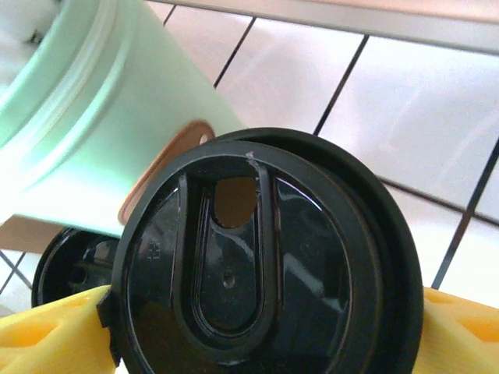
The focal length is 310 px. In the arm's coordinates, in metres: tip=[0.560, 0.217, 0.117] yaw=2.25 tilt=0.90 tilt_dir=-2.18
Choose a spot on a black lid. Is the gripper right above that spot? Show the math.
Black lid: pixel (277, 288)
Spot straight below the gripper: (256, 303)
Error right in the picture ≈ 0.015 m
Error up in the picture ≈ 0.002 m
Picture right, in the arm's axes = (cos(yaw), sin(yaw)) = (cos(2.25), sin(2.25)) = (-0.628, 0.778)
Picture up, in the arm's axes = (-sin(yaw), cos(yaw)) = (-0.778, -0.628)
Move = error right × picture right + error up × picture up = 0.015 × (-0.628, 0.778) + 0.002 × (-0.778, -0.628) = (-0.011, 0.010) m
Target = tip + move = (0.560, 0.217) + (-0.011, 0.010) = (0.549, 0.227) m
Distance to move = √((-0.011)² + 0.010²) = 0.015 m
Lined up (within 0.02 m)? 0.015 < 0.02, so yes
